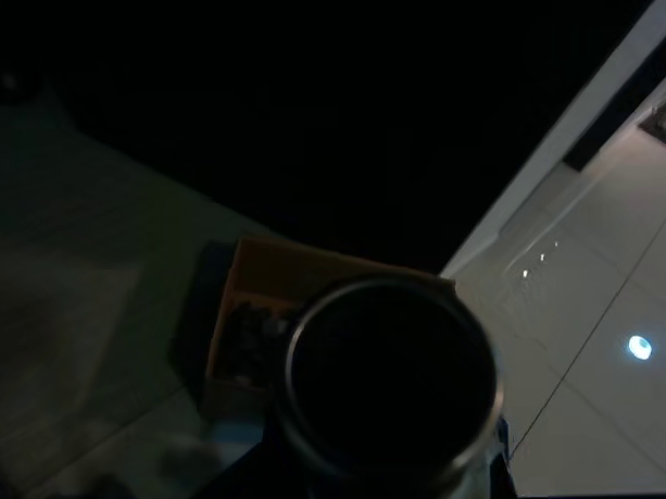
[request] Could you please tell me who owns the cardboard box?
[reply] I'm sorry, but I can't tell who owns the box from a photo.
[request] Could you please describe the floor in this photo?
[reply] The floor is tiled and glossy, with lights reflecting off it on the right side.
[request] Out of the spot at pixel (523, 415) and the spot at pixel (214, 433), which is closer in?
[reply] Going with the spot at pixel (214, 433).
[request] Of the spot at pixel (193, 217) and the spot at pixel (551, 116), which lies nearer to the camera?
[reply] The spot at pixel (551, 116), I think.
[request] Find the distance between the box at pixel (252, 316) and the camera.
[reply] That's 32.0 in.
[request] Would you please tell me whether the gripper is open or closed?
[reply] I can't tell whether the gripper is open or closed, because its fingers can't be made out clearly in this dark view.
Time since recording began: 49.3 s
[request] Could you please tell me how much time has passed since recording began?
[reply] 49.3 seconds have passed since recording began.
